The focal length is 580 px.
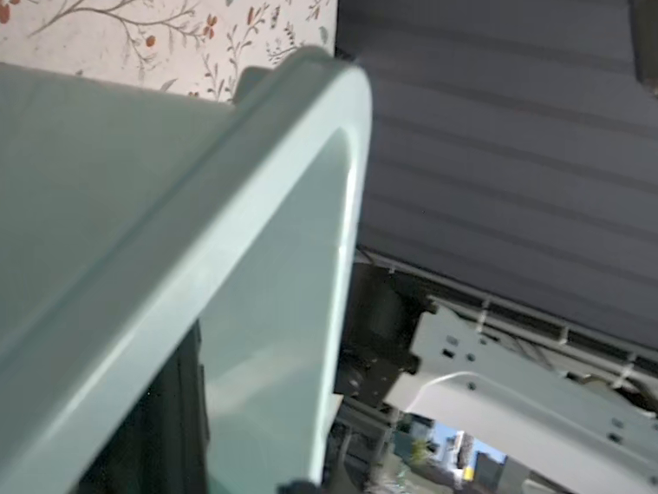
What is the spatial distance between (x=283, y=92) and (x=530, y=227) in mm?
671

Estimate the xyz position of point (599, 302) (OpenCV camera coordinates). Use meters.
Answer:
(0.290, 0.053, 0.764)

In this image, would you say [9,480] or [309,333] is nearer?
[9,480]

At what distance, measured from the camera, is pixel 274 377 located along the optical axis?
0.627ft

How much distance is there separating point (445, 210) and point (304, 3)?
0.359 meters

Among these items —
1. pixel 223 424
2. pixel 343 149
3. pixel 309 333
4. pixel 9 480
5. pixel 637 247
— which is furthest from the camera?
pixel 637 247

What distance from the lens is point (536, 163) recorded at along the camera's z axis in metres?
0.678

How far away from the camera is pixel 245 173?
82 millimetres

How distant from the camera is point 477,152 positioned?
69.2cm

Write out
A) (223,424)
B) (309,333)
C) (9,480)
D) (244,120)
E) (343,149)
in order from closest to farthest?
1. (9,480)
2. (244,120)
3. (343,149)
4. (309,333)
5. (223,424)

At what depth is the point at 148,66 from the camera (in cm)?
28.7

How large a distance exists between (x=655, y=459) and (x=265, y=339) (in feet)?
1.052

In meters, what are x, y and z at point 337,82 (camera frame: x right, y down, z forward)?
(0.001, -0.027, 0.103)

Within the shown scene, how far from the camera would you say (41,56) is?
211 millimetres

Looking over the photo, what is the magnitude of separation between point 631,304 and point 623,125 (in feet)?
0.699

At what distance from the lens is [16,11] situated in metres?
0.192

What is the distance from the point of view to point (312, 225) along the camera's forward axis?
14.9cm

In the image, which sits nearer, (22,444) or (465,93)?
(22,444)

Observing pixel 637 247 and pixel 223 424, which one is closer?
pixel 223 424

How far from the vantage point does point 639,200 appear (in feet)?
2.186

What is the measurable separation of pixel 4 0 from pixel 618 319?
29.08 inches

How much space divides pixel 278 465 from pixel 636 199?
1.843ft

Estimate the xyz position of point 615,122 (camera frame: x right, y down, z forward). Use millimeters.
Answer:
(258, -114, 623)
